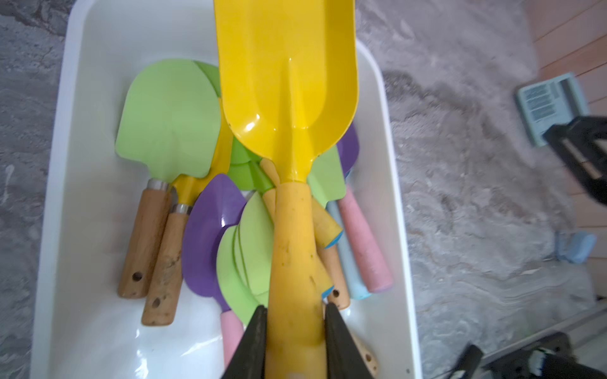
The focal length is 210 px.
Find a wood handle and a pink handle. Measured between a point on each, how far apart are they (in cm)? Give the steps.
Wood handle: pixel (154, 203), depth ~ 17.3 cm
Pink handle: pixel (374, 269), depth ~ 18.8 cm
Gap across the image ~ 19.2 cm
Depth gap = 18.8 - 17.3 = 1.5 cm
Straight-line distance = sqrt(gap across the image**2 + depth gap**2) = sqrt(19.2**2 + 1.5**2) = 19.3 cm
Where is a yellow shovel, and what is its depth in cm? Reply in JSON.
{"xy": [285, 44], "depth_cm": 11.4}
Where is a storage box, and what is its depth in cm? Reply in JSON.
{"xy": [91, 338], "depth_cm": 13.0}
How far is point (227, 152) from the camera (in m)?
0.20
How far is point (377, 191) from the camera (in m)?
0.21
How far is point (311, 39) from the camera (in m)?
0.11
